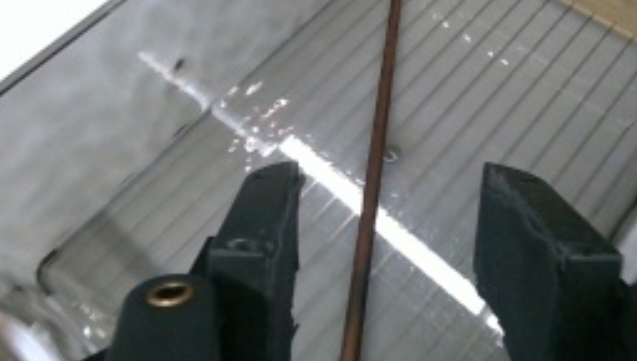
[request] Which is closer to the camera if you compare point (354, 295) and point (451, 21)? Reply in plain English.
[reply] Going with point (354, 295).
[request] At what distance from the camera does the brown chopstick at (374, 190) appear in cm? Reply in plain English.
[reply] That's 20.6 cm.
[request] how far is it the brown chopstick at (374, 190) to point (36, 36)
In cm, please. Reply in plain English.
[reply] Straight line: 18.7 cm.
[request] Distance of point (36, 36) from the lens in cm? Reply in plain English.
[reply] I'd estimate 26.7 cm.
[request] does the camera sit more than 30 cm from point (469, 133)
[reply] no
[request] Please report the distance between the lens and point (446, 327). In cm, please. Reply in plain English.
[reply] That's 18.8 cm.
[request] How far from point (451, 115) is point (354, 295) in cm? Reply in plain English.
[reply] Close to 8.7 cm.
